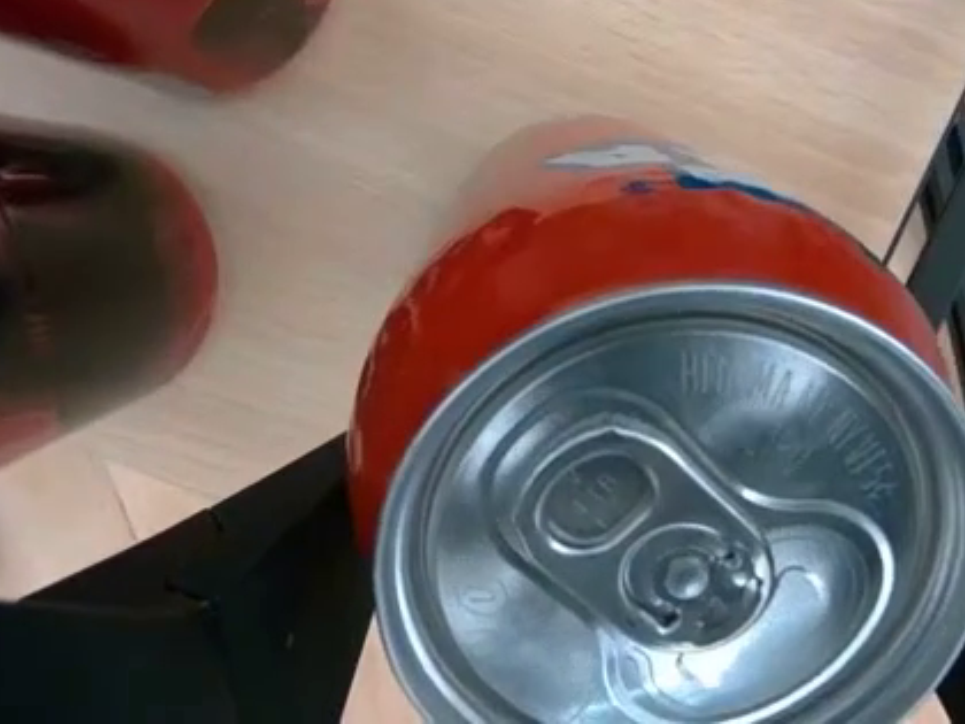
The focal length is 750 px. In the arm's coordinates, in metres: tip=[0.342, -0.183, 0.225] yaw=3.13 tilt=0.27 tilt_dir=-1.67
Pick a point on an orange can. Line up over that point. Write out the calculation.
Orange can: pixel (674, 470)
Spot straight below the gripper: (635, 443)
Error right in the image ≈ -0.001 m
Error up in the image ≈ 0.008 m (measured in the arm's xy plane; from this camera angle, the point appears below the landing spot)
Image right, in the arm's axes = (cos(yaw), sin(yaw)) = (cos(3.13), sin(3.13)) = (-1.000, 0.012)
Image up, in the arm's axes = (-sin(yaw), cos(yaw)) = (-0.012, -1.000)
Move = error right * image right + error up * image up = -0.001 * (-1.000, 0.012) + 0.008 * (-0.012, -1.000) = (0.001, -0.008) m
Target = tip + move = (0.342, -0.183) + (0.001, -0.008) = (0.343, -0.191) m
Length of the move = sqrt(0.001^2 + (-0.008)^2) = 0.008 m
Lined up before moving (within 0.02 m)? 0.008 < 0.02, so yes
